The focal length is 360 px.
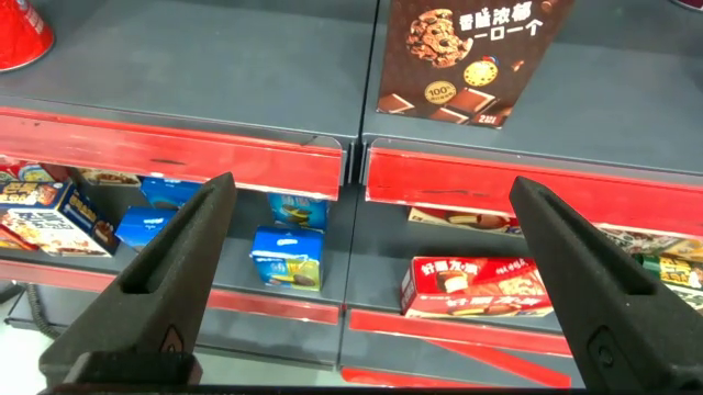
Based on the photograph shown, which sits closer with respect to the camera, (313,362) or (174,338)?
(174,338)

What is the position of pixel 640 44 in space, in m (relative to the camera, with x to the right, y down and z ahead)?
(0.267, -0.140, 0.327)

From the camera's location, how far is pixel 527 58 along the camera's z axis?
0.212 meters

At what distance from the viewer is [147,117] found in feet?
0.834

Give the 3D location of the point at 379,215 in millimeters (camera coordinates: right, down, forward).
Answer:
(57, 36, 689)

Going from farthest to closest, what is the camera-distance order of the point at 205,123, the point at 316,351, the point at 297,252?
the point at 316,351 → the point at 297,252 → the point at 205,123

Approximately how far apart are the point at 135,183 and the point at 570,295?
2.381ft

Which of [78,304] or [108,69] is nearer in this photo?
[108,69]

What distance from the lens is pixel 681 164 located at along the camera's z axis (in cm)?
25.1

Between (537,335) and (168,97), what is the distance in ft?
2.095

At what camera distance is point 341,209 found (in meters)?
0.694

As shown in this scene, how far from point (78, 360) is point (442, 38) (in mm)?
214

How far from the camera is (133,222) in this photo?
53.0 cm

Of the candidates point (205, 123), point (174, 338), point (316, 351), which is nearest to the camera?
point (174, 338)

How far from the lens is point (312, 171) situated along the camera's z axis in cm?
26.1

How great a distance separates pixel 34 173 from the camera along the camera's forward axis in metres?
0.590

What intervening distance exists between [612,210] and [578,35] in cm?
17.7

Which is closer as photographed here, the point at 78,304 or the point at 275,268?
the point at 275,268

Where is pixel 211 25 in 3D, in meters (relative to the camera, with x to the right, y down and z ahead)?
(-0.122, -0.151, 0.315)

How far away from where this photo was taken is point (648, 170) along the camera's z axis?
9.74 inches

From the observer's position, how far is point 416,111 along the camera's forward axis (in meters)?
0.257

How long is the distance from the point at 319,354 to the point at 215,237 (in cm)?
89.7

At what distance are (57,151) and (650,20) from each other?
21.24 inches
